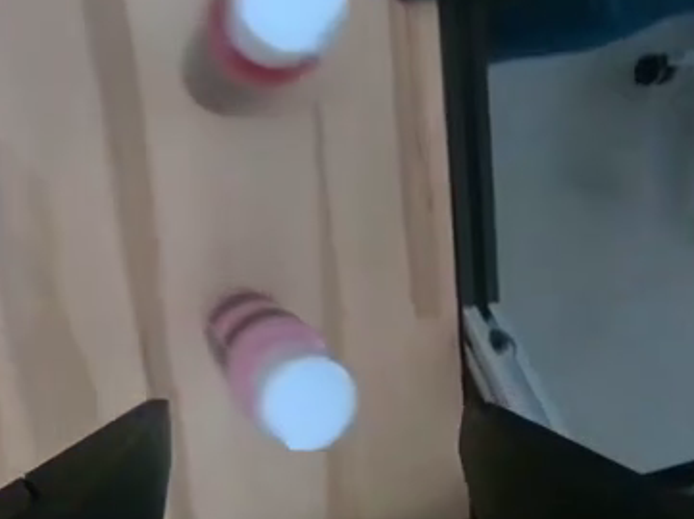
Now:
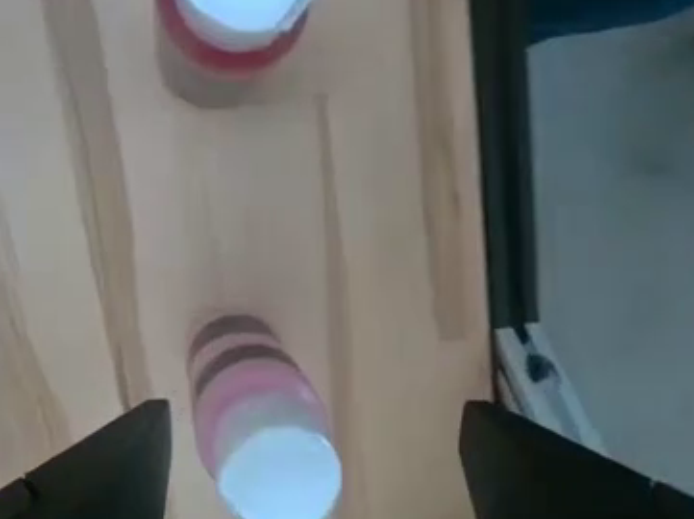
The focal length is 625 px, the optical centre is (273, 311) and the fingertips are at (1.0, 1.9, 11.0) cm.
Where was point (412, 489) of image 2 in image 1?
[394, 447]
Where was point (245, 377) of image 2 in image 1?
[270, 331]
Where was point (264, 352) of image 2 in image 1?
[277, 313]
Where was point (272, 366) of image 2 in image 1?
[285, 323]
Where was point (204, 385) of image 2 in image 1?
[229, 341]
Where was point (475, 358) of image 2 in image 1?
[446, 333]
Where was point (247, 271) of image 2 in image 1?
[254, 255]
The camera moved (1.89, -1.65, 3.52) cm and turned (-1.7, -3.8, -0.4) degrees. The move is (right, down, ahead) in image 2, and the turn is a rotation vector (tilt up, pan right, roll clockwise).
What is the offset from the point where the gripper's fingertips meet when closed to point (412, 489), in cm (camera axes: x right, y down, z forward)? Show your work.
In image 1: (394, 447)
Lens distortion: small
Corrected for the turn = (394, 447) rotated by (1.7, 3.8, 0.4) degrees = (436, 431)
Parallax in y = 431 - 489 = -58 px
Pixels from centre = 431 - 311 = 120 px
Depth = (focal length * move down - pixels from centre * move ahead) / parallax = (625 * (-1.65) - 120 * 3.52) / (-58) = (-1031.25 - 422.4) / (-58) = -1453.65 / (-58) = 25.1 cm
Right of the camera = (x - centre x) * depth / focal length = (412 - 273) * 25.1 / 625 = 5.6 cm
Down from the camera = (y - centre y) * depth / focal length = (489 - 311) * 25.1 / 625 = 7.1 cm
From the fingertips = (right, down, depth) - fingertips = (5.6, 7.1, 25.1) - (1.0, 1.9, 11.0) = (4.6, 5.2, 14.1) cm
Would closing now pinch that exact spot? no
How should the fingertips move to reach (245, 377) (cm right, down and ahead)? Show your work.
In image 1: (270, 331)
Lens distortion: small
Corrected for the turn = (270, 331) rotated by (1.7, 3.8, 0.4) degrees = (311, 313)
Parallax in x = 311 - 245 = 66 px
Pixels from centre = 311 - 273 = 38 px
Depth = (focal length * move right - pixels from centre * move ahead) / parallax = (625 * 1.89 - 38 * 3.52) / 66 = (1181.25 - 133.76) / 66 = 1047.49 / 66 = 15.9 cm
Right of the camera = (x - centre x) * depth / focal length = (245 - 273) * 15.9 / 625 = -0.7 cm
Down from the camera = (y - centre y) * depth / focal length = (377 - 311) * 15.9 / 625 = 1.7 cm
From the fingertips = (right, down, depth) - fingertips = (-0.7, 1.7, 15.9) - (1.0, 1.9, 11.0) = (-1.7, -0.2, 4.9) cm
Would closing now pinch that exact spot? no
